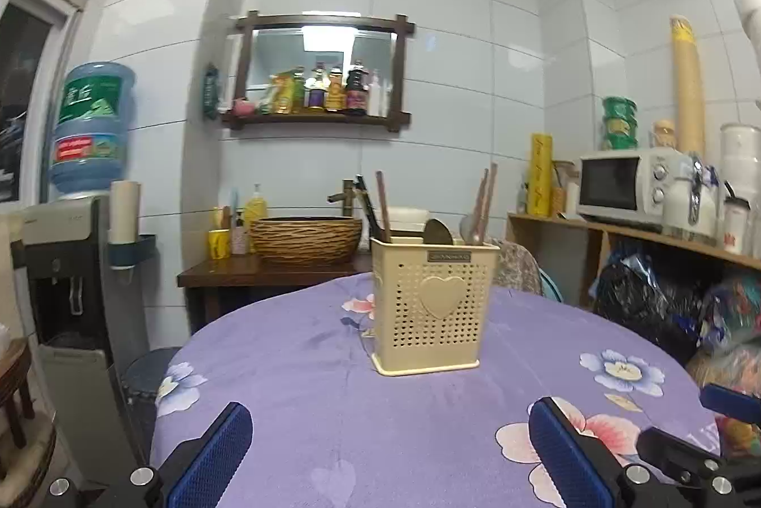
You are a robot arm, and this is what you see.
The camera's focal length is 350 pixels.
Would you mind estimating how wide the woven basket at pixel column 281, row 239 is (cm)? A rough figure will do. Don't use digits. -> Fourteen centimetres.
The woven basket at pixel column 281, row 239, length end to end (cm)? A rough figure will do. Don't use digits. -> Thirty-four centimetres.
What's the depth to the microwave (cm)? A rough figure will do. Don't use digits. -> Ninety-one centimetres.
